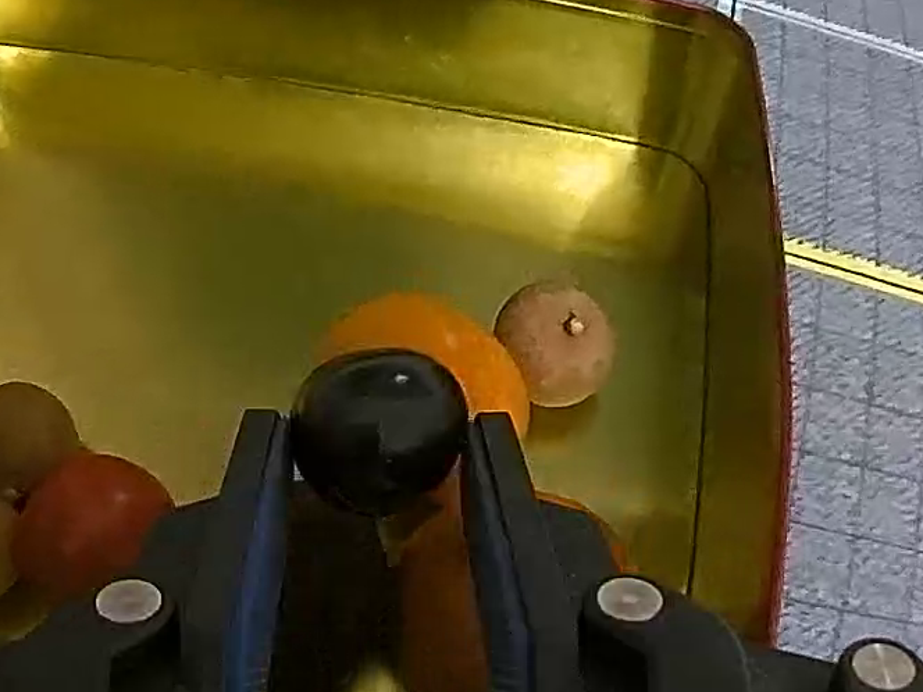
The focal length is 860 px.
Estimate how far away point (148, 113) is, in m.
0.232
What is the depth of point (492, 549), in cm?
8.9
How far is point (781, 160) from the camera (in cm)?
22.1
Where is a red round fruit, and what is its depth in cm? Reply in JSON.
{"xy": [81, 534], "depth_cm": 12.8}
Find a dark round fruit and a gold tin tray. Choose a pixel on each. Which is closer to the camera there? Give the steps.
Dark round fruit: pixel (381, 420), depth ≈ 10.9 cm
Gold tin tray: pixel (181, 145), depth ≈ 22.4 cm
Comparison: 10.9 < 22.4
Closer to the camera: dark round fruit
